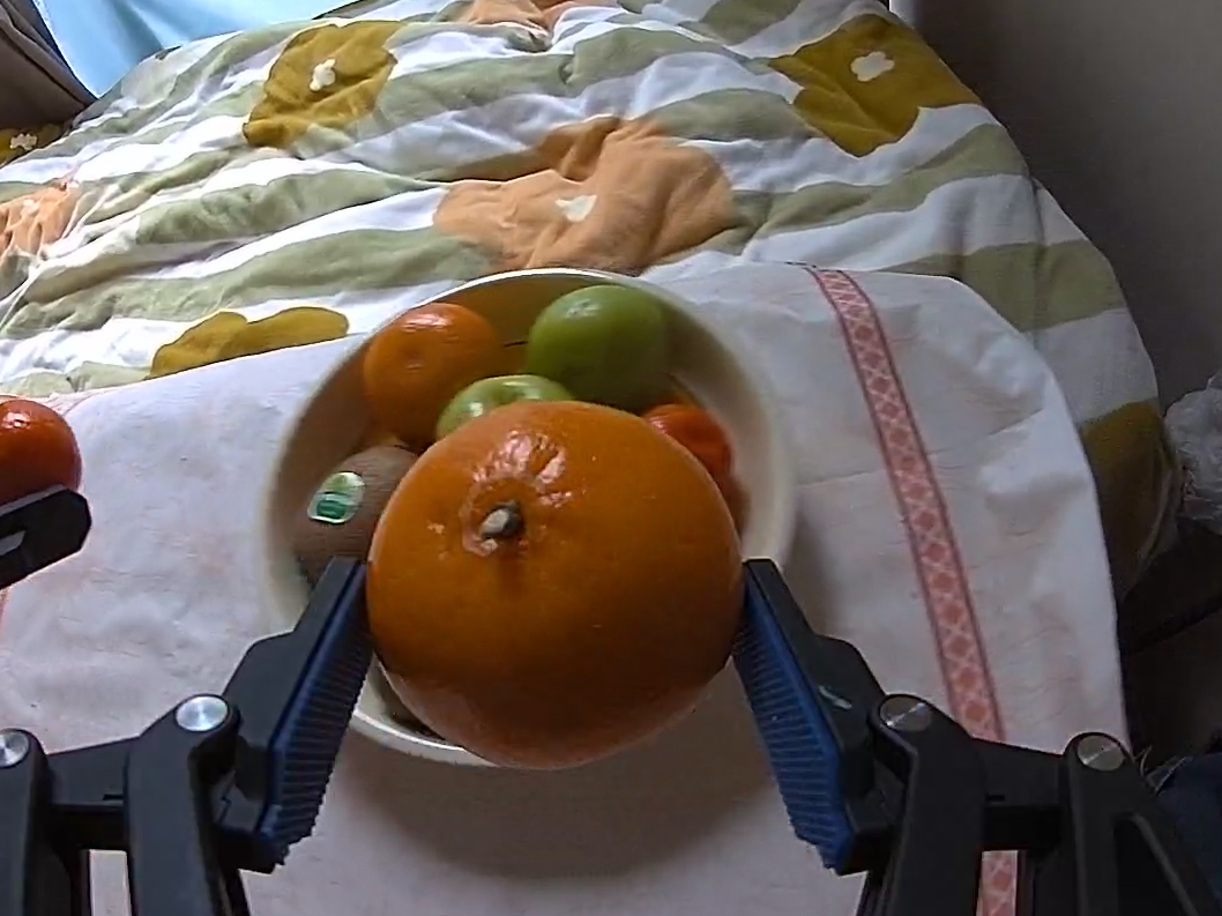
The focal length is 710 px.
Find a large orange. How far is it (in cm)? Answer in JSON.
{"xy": [550, 560], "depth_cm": 9.1}
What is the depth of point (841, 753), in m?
0.068
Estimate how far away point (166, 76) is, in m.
1.046
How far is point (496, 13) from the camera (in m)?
0.903
